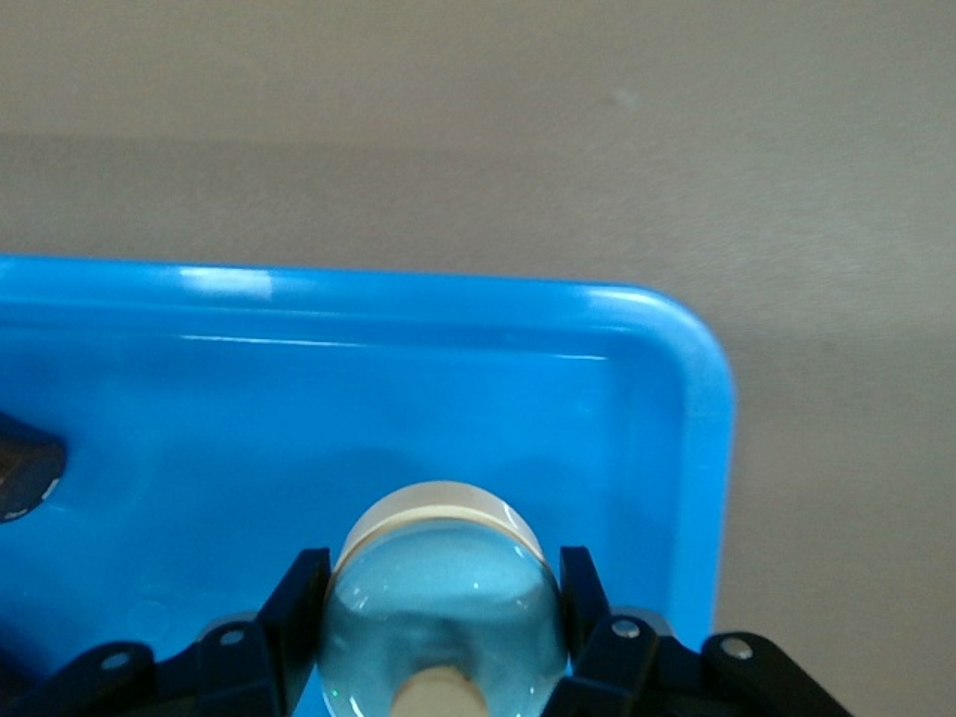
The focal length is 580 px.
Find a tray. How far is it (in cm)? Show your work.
Location: (233, 407)
Edge pixels: (67, 466), (726, 466)
Span in pixels = 726 - 67 = 659 px
Actual span ≈ 22.5 cm
Depth = focal length * actual span / span in pixels = 580 * 22.5 / 659 = 19.8 cm
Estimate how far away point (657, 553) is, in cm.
18.3
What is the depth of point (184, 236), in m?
0.20
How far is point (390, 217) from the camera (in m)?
0.20
